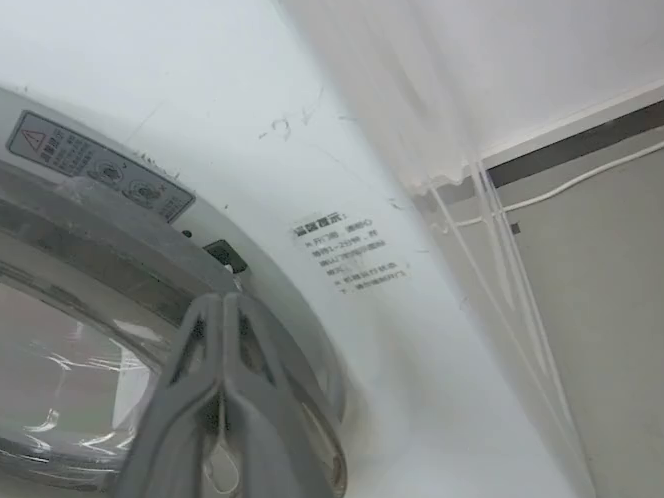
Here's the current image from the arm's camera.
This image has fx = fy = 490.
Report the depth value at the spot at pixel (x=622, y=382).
Roughly 610 millimeters.
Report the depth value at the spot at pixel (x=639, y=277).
Roughly 687 millimeters.
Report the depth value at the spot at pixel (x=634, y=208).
Roughly 757 millimeters.
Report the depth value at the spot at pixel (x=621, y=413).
Roughly 588 millimeters.
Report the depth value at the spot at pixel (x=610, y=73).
Roughly 728 millimeters.
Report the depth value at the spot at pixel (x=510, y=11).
Roughly 674 millimeters.
